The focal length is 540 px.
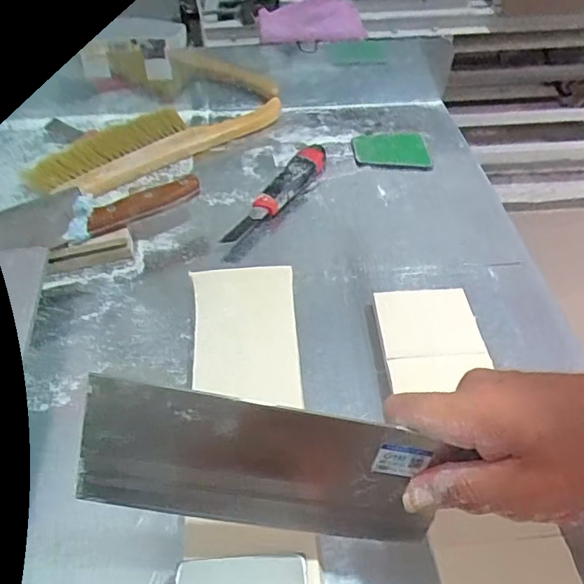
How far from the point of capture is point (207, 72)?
782mm

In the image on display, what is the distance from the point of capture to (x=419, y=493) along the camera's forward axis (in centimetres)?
29.8

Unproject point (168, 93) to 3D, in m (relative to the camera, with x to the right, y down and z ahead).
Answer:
(-0.176, -0.283, 0.766)

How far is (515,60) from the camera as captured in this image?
6.829 ft

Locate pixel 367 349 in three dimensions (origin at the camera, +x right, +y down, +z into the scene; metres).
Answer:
(0.071, 0.054, 0.508)

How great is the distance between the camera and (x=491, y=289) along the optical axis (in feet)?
1.813

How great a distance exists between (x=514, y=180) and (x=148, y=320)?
2.014 metres

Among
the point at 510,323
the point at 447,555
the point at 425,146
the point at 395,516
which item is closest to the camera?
the point at 395,516

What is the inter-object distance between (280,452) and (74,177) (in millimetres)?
488

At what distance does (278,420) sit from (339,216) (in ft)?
1.283

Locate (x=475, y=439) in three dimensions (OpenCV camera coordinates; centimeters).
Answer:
(9.2, 7.4, 27.1)

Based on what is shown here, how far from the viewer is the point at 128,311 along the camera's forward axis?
53.2 centimetres

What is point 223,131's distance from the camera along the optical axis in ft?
2.378

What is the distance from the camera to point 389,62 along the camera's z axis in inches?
35.33

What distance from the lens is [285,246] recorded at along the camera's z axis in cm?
59.0

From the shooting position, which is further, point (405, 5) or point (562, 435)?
point (405, 5)

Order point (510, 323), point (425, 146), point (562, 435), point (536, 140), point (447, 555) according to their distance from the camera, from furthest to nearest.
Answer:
point (536, 140) → point (425, 146) → point (510, 323) → point (447, 555) → point (562, 435)

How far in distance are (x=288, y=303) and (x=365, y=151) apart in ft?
0.972

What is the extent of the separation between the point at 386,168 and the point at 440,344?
29.7 cm

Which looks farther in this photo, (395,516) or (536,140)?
(536,140)

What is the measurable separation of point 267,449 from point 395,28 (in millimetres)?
1434

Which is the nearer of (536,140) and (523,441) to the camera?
(523,441)

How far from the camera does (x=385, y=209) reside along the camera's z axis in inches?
25.18
